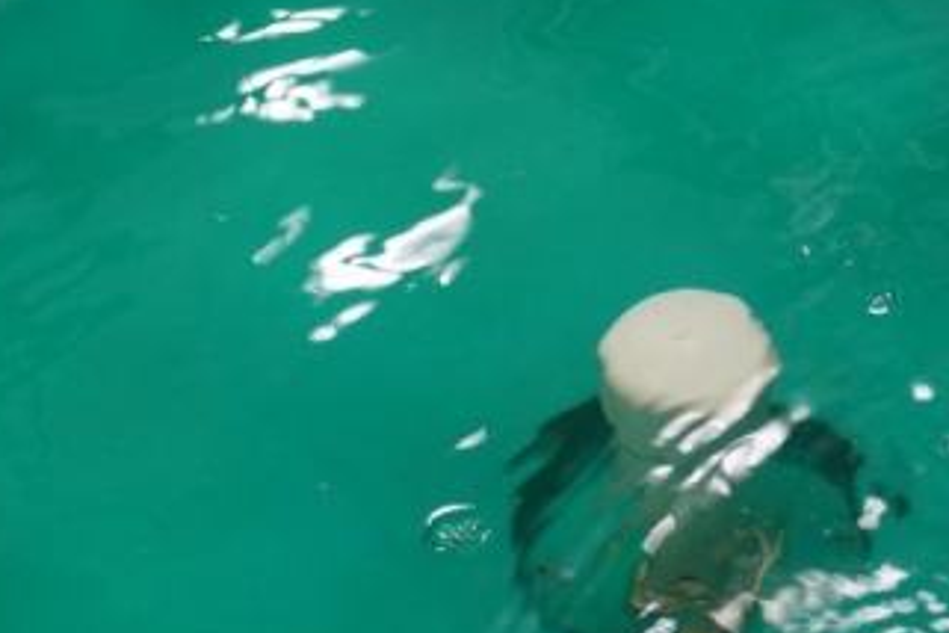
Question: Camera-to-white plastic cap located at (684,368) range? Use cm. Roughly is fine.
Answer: 97 centimeters

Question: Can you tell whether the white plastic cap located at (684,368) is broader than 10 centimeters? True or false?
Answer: false

